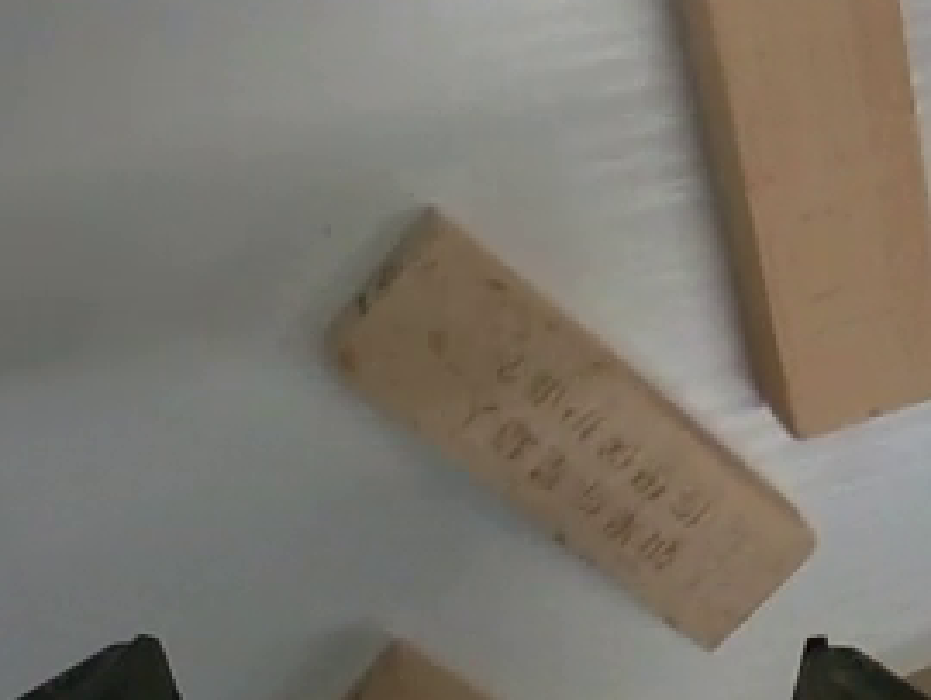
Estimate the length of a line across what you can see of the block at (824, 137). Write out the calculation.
Physical size ≈ 2.7 cm
Endpoints: (712, 161), (914, 119)
Size in pixels = √((914 − 712)² + (161 − 119)²) = 206 px
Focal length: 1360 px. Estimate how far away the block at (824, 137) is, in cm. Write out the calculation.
Distance = focal length × physical size ÷ size in pixels = 1360 × 2.7 ÷ 206 = 17.8 cm
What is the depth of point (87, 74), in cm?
17.1
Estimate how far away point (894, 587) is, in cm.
22.4
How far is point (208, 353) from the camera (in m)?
0.189
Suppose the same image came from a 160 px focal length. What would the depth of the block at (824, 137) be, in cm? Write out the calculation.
Distance = focal length × physical size ÷ size in pixels = 160 × 2.7 ÷ 206 = 2.1 cm
